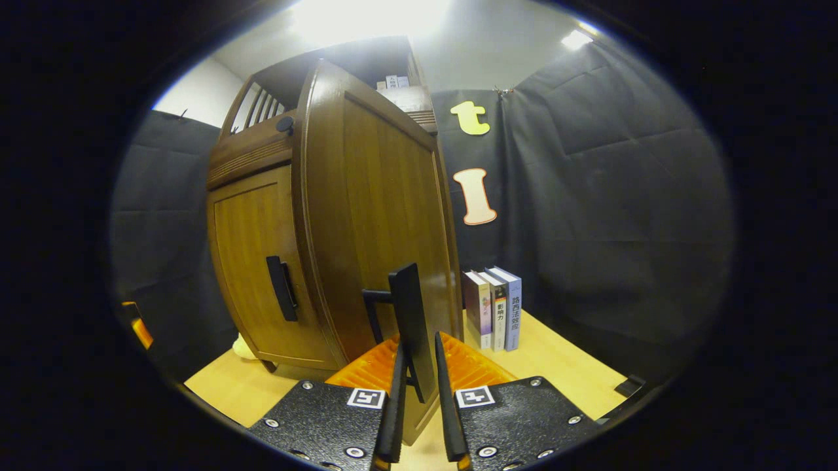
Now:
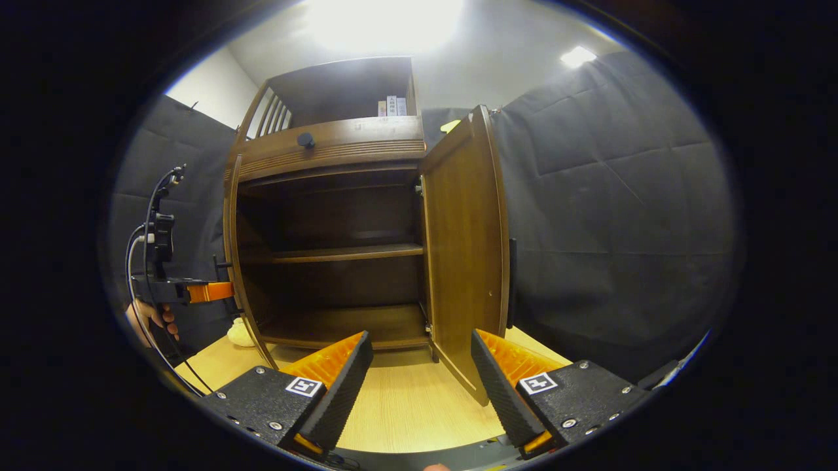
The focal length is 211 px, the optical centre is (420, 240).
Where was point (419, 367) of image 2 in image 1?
hidden
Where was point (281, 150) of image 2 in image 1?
[263, 140]
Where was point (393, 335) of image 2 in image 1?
hidden
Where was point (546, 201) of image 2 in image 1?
[576, 183]
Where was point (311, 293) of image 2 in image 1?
hidden
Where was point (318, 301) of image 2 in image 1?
hidden
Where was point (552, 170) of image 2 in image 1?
[580, 149]
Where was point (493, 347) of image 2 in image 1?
on the gripper
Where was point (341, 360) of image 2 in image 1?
on the gripper
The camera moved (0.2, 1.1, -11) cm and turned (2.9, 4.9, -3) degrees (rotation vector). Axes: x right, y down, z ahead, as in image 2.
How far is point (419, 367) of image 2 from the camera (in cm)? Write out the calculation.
Same point in image 1: hidden, so can't triangulate
Estimated depth ~ 51.2 cm
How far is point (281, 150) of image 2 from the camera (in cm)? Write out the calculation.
Same point in image 1: (263, 140)
Lens distortion: too large to triangulate
Estimated depth ~ 40.3 cm
